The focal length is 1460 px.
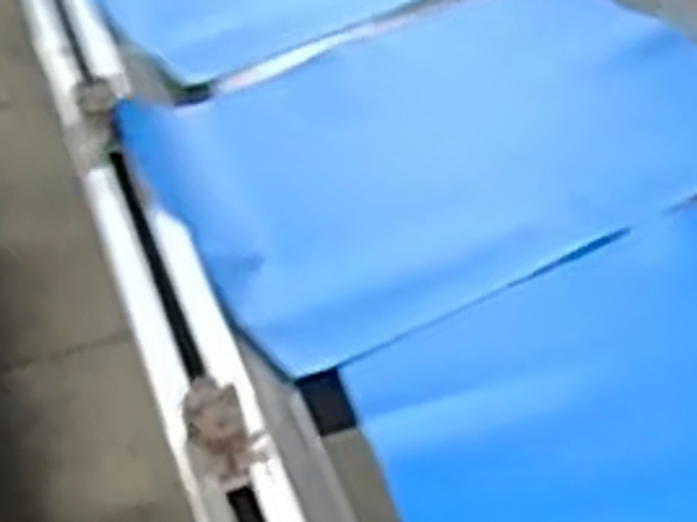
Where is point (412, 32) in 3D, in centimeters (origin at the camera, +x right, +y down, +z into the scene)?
(5.0, -17.9, 115.1)

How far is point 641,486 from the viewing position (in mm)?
783

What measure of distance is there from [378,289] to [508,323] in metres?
0.083

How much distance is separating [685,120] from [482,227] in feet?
0.574

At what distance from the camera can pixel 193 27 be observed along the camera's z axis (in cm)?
123.1

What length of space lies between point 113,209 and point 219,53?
0.269 m

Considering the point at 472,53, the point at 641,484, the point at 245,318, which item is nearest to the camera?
the point at 641,484

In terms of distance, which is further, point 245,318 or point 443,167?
point 443,167

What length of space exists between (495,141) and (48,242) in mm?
1353

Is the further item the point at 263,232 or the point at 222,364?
the point at 263,232

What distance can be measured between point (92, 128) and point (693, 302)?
16.88 inches

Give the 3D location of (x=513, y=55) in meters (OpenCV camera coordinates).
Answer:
(0.123, -0.152, 1.086)

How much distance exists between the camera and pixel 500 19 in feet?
3.748

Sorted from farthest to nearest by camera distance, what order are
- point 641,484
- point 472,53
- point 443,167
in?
1. point 472,53
2. point 443,167
3. point 641,484

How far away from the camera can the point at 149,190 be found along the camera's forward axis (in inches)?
38.44

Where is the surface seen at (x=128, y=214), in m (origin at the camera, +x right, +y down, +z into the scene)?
(-0.142, -0.030, 0.958)

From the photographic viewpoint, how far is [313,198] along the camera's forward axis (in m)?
0.968

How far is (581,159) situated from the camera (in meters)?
0.983

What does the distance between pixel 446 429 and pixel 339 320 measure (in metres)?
0.107

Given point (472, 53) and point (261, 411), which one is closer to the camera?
point (261, 411)

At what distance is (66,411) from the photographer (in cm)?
197.5

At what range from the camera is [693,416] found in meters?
0.823

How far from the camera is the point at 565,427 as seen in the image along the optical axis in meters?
0.819
